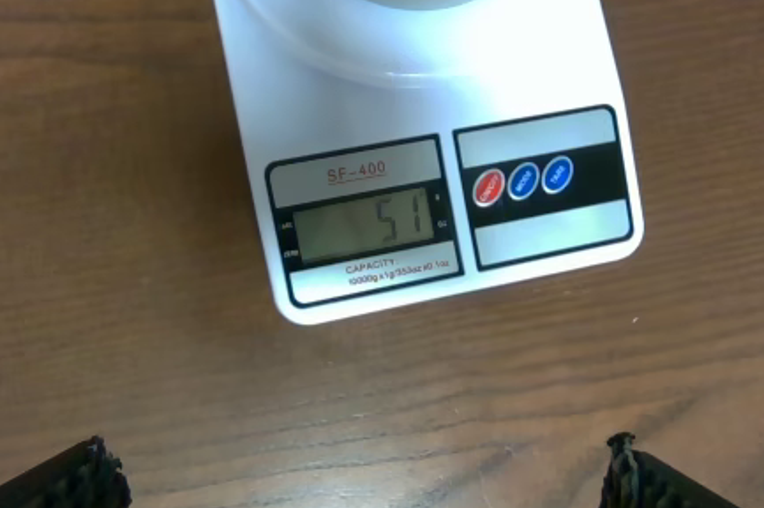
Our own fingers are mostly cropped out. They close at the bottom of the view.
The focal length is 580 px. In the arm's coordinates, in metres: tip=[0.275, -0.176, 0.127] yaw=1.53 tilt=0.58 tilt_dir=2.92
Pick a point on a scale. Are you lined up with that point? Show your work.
Scale: pixel (419, 230)
Spot straight below the gripper: (324, 403)
Offset right in the picture ≈ 0.033 m
Offset up in the picture ≈ 0.067 m
Picture right, in the arm's axes = (cos(yaw), sin(yaw)) = (cos(1.53), sin(1.53)) = (0.041, 0.999)
Picture up, in the arm's axes = (-sin(yaw), cos(yaw)) = (-0.999, 0.041)
Move = offset right × picture right + offset up × picture up = 0.033 × (0.041, 0.999) + 0.067 × (-0.999, 0.041) = (-0.066, 0.036) m
New position = tip + move = (0.275, -0.176) + (-0.066, 0.036) = (0.209, -0.140) m
Distance to move = √((-0.066)² + 0.036²) = 0.075 m
Lined up (within 0.02 m)? 0.075 ≥ 0.02, so no
